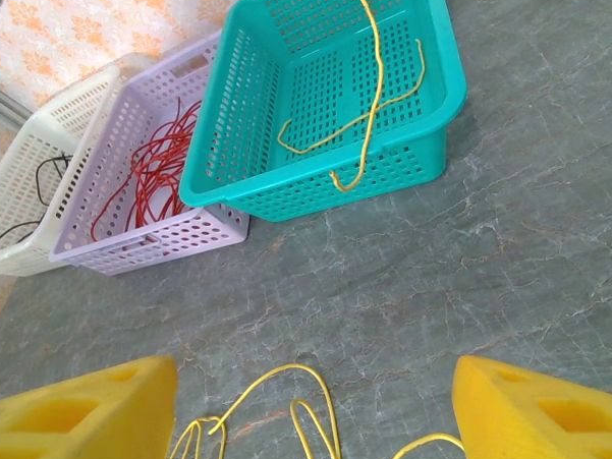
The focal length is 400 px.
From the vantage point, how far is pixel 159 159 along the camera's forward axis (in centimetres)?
60.2

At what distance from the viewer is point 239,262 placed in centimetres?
44.2

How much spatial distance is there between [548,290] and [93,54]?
0.75 meters

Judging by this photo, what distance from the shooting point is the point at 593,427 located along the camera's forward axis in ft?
0.22

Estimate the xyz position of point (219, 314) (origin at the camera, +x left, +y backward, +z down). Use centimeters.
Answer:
(9.1, -42.0, 9.0)

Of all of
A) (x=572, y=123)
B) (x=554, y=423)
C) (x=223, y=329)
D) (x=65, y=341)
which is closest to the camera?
(x=554, y=423)

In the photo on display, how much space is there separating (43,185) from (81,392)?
80.3 cm

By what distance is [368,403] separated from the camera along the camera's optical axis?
11.85 inches

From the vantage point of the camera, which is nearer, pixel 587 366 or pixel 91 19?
pixel 587 366

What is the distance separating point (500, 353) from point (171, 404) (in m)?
0.25

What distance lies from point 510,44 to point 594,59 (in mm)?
83

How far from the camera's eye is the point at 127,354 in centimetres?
46.0

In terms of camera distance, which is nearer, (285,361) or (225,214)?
(285,361)

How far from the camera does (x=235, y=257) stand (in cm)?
44.8

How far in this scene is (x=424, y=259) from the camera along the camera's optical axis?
13.18 inches

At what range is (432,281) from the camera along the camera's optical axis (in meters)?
0.32

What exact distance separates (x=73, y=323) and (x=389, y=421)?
1.492ft

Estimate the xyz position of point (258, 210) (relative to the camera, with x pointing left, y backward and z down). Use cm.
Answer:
(4.8, -39.9, -1.9)

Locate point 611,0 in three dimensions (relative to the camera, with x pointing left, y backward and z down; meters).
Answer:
(-0.289, -0.366, -0.217)

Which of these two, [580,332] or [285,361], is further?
[285,361]

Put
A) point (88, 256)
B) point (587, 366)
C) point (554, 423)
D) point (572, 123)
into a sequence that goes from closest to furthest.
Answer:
point (554, 423)
point (587, 366)
point (572, 123)
point (88, 256)

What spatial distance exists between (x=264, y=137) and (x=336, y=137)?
0.09m

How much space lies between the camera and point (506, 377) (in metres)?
0.08
